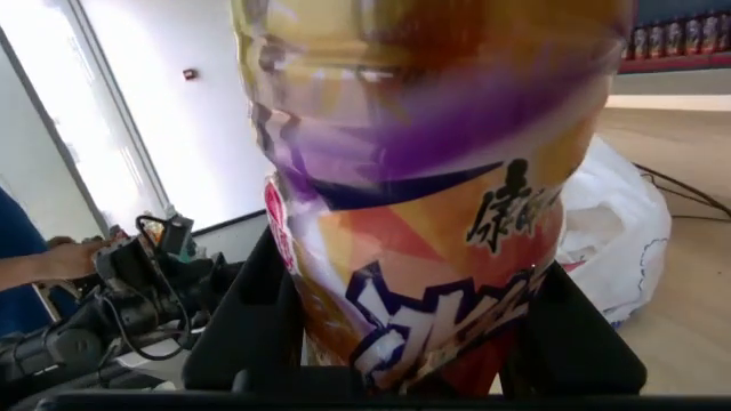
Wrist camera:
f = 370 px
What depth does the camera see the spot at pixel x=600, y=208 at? 493 mm
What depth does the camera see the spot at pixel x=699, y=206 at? 506 mm
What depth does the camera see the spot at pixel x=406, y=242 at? 62 mm
